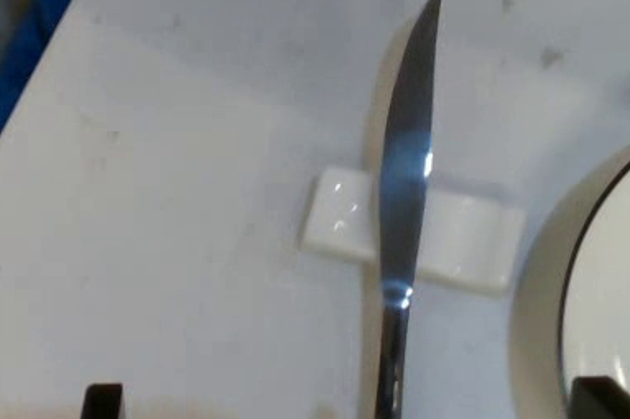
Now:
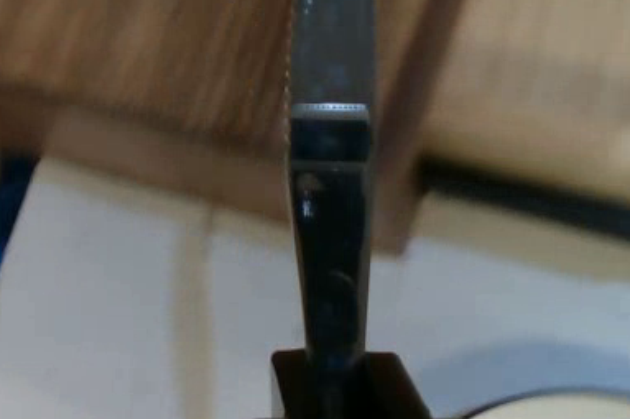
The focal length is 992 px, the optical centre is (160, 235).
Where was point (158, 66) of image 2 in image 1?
out of view
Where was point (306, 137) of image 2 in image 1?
moved
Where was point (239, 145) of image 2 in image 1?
out of view
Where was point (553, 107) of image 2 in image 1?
out of view
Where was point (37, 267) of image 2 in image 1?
out of view
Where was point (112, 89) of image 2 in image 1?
out of view
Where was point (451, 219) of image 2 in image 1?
out of view
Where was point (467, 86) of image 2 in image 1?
out of view
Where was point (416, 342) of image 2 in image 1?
out of view
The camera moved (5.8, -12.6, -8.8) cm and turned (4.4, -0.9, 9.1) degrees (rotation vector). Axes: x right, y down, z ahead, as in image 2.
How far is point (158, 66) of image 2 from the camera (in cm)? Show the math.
Same point in image 1: out of view, so can't triangulate
Estimated depth: about 37.3 cm
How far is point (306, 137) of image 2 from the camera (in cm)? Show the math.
Same point in image 1: it moved, so can't triangulate
Estimated depth: about 15.1 cm
